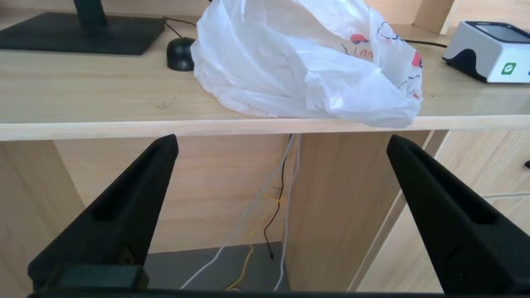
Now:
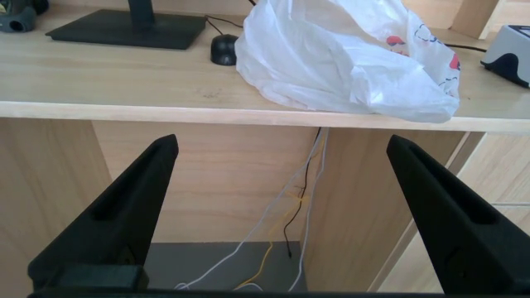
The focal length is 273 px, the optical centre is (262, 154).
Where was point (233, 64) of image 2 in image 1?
[191, 69]
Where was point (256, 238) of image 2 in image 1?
[236, 242]
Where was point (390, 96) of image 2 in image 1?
[350, 101]
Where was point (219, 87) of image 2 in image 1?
[174, 96]
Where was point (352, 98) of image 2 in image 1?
[309, 105]
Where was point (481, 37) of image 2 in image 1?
[442, 32]
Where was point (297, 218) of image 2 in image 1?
[276, 218]
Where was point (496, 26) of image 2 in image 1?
[455, 22]
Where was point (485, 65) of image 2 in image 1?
[446, 61]
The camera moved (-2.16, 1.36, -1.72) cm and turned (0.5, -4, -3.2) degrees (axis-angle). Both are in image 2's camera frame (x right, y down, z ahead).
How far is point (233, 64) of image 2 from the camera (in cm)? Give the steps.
In image 1: (191, 69)
Lens distortion: small
Corrected for the turn = (191, 69) rotated by (-0.5, 4, 3.2) degrees = (216, 70)
Disparity in x = 216 - 233 = -17 px
Pixels from centre = 216 - 262 = -46 px
Depth = (focal length * move right - pixels from centre * move ahead) / disparity = (273 * (-2.16) - (-46) * (-1.72)) / (-17) = (-589.68 - 79.12) / (-17) = -668.8 / (-17) = 39.3 cm
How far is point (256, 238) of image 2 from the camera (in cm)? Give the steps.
In image 1: (236, 242)
Lens distortion: small
Corrected for the turn = (236, 242) rotated by (-0.5, 4, 3.2) degrees = (250, 243)
Disparity in x = 250 - 256 = -6 px, too small to triangulate
Depth by eye: about 109.8 cm
